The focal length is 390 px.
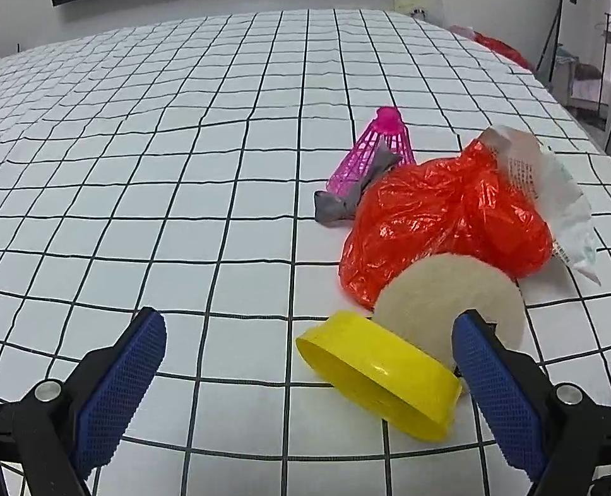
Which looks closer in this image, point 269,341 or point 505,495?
point 505,495

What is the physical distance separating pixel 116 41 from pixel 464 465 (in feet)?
2.406

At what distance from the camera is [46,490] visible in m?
0.043

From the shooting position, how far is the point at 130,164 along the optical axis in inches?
12.13

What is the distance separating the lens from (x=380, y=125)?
0.229m

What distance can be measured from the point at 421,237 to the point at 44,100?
513mm

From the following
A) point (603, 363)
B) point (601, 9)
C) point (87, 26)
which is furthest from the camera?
point (601, 9)

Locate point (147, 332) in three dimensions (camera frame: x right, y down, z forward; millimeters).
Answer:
(-44, 24, 101)

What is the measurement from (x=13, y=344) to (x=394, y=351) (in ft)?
0.756

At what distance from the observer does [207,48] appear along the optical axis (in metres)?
0.484

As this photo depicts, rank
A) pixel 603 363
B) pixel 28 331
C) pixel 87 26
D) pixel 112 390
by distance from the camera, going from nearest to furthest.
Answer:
1. pixel 112 390
2. pixel 603 363
3. pixel 28 331
4. pixel 87 26

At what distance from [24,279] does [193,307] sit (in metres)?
0.140

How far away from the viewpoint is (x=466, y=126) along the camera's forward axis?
1.094 ft

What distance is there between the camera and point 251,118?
0.347m

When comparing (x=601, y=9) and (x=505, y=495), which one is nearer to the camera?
(x=505, y=495)

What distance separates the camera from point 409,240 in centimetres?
17.9

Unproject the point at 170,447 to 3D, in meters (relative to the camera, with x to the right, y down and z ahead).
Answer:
(-0.065, 0.099, 0.164)

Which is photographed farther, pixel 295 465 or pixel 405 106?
pixel 405 106

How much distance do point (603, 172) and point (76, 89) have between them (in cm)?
63.7

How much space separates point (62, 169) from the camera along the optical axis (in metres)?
0.310

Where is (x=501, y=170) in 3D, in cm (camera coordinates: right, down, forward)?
(10.1, -3.8, 17.9)

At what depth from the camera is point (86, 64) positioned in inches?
19.27

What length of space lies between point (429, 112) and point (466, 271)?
24.8 centimetres
